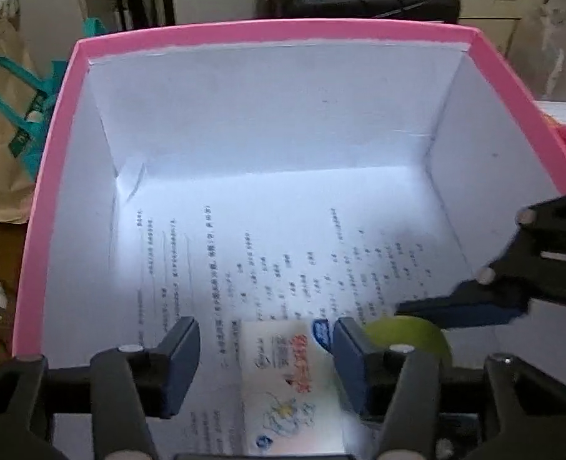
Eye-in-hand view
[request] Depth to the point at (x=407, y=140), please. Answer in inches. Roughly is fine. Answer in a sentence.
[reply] Along the camera's viewing axis, the point at (x=407, y=140) is 11 inches out.
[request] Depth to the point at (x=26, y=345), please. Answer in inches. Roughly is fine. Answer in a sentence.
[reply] Along the camera's viewing axis, the point at (x=26, y=345) is 5 inches out.
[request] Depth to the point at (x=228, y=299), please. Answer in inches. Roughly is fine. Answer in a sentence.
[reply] Along the camera's viewing axis, the point at (x=228, y=299) is 10 inches out.
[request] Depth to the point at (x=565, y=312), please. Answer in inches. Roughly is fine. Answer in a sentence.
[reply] Along the camera's viewing axis, the point at (x=565, y=312) is 7 inches out.
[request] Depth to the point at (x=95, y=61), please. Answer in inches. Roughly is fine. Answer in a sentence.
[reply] Along the camera's viewing axis, the point at (x=95, y=61) is 8 inches out.
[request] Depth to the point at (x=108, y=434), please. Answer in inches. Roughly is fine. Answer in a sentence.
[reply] Along the camera's viewing axis, the point at (x=108, y=434) is 3 inches out.
